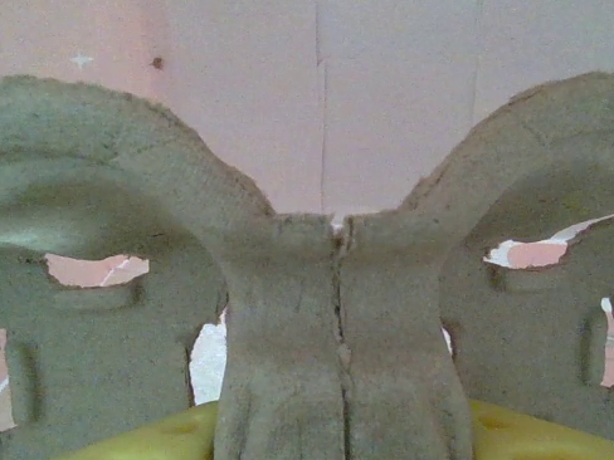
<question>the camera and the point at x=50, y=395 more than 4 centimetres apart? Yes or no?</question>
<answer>yes</answer>
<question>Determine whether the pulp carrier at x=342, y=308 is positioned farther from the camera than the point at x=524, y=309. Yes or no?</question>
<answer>no</answer>
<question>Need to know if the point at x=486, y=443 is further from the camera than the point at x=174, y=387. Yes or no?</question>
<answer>no</answer>
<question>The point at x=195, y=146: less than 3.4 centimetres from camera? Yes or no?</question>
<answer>no</answer>
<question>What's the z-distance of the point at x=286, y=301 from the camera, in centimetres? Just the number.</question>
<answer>6.9</answer>
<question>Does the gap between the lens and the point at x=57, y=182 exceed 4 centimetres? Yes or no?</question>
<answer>yes</answer>
